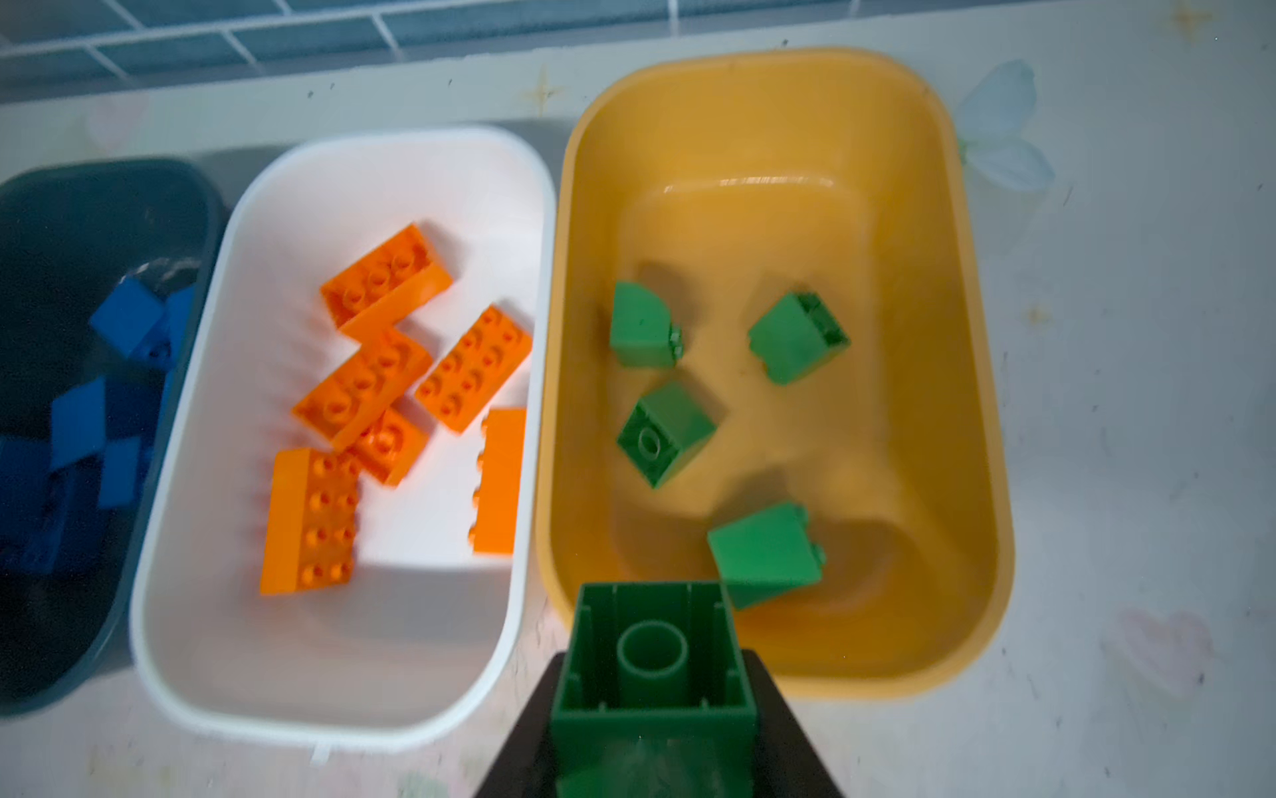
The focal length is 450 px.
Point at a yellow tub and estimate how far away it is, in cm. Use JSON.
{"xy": [764, 175], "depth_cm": 25.1}
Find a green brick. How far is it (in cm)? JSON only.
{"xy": [795, 336], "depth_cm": 20.8}
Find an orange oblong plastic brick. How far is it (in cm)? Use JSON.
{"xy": [396, 278], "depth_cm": 25.2}
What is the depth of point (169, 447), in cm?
19.2
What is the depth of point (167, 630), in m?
0.181
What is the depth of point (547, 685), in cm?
8.3
